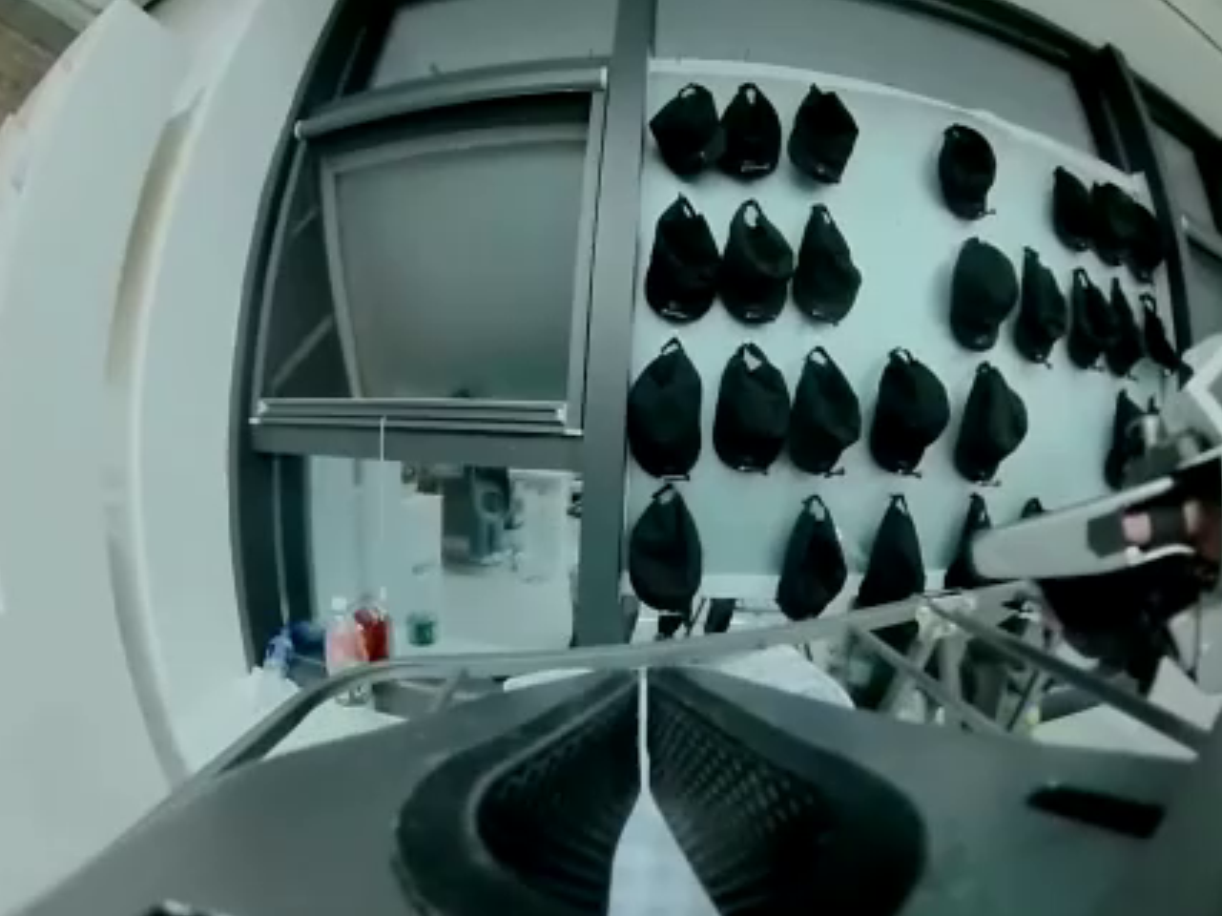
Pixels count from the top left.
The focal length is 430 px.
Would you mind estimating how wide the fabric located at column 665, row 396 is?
Roughly 131 mm.

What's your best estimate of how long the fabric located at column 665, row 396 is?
About 256 mm.

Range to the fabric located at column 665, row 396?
Its depth is about 772 mm.

